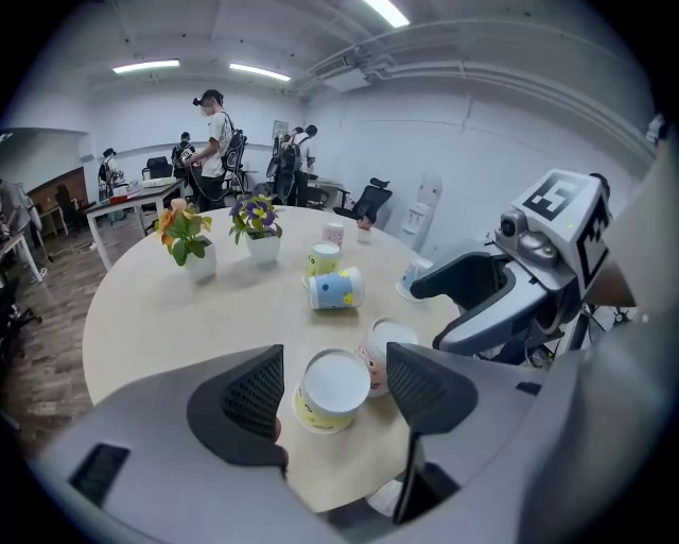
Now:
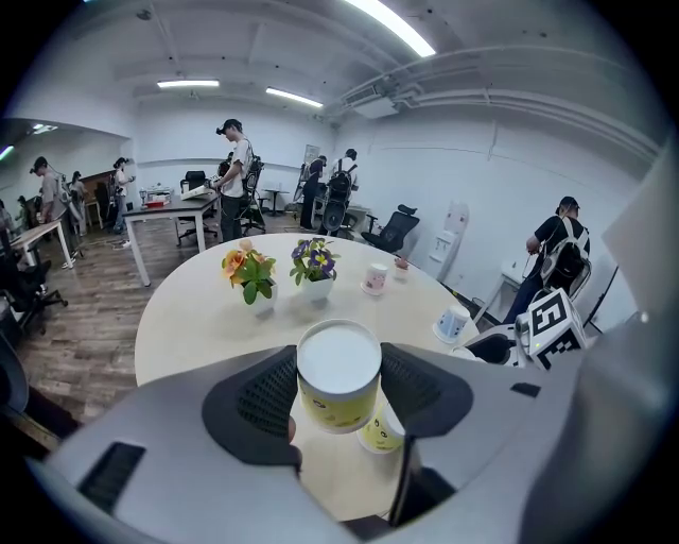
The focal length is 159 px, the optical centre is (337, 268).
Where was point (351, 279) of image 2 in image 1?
[308, 243]
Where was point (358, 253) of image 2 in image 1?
[317, 218]
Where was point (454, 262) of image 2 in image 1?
[428, 234]
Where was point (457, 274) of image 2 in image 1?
[431, 246]
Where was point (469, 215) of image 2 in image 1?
[442, 186]
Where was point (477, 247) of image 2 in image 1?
[450, 218]
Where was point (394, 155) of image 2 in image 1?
[365, 128]
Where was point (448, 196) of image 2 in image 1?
[420, 168]
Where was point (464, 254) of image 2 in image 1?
[437, 225]
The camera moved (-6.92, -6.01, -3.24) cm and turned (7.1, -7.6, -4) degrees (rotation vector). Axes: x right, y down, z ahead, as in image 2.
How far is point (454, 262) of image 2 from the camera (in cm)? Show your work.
Same point in image 1: (428, 234)
Lens distortion: too large to triangulate
Depth by eye ≈ 206.9 cm
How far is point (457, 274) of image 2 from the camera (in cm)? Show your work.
Same point in image 1: (431, 246)
Lens distortion: too large to triangulate
Depth by eye ≈ 203.9 cm
